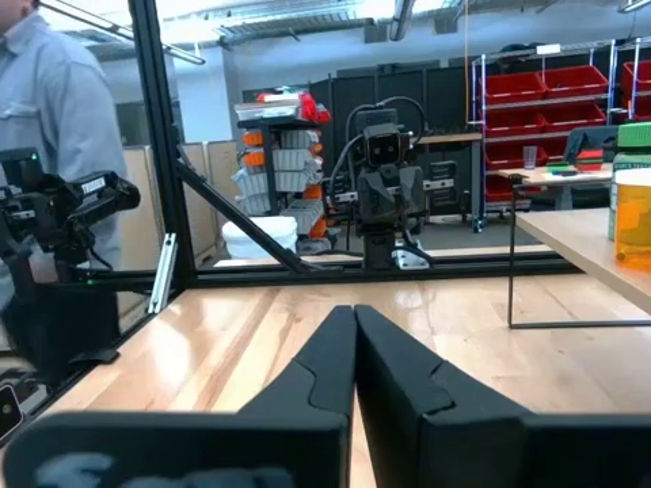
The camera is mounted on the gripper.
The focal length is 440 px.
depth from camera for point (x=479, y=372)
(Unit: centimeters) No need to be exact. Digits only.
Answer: 46
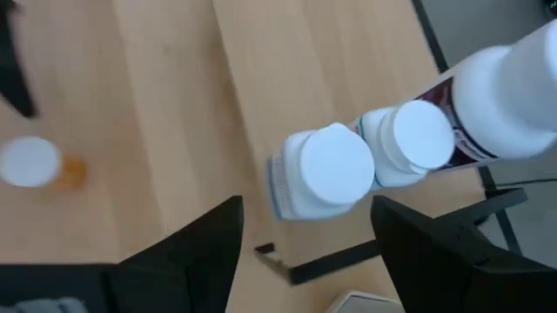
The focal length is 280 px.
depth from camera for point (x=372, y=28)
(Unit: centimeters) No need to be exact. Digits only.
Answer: 27
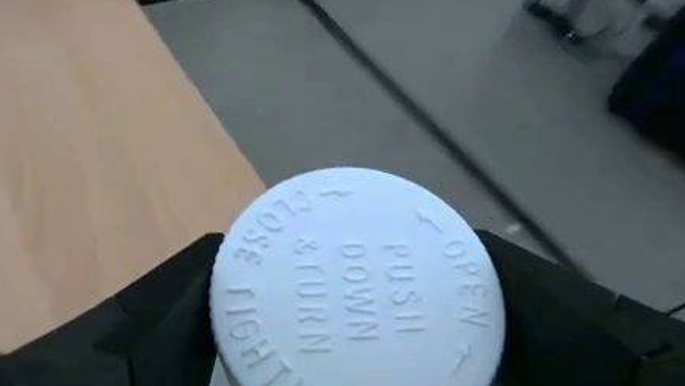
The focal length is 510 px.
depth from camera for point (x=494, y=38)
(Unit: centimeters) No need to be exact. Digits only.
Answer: 233
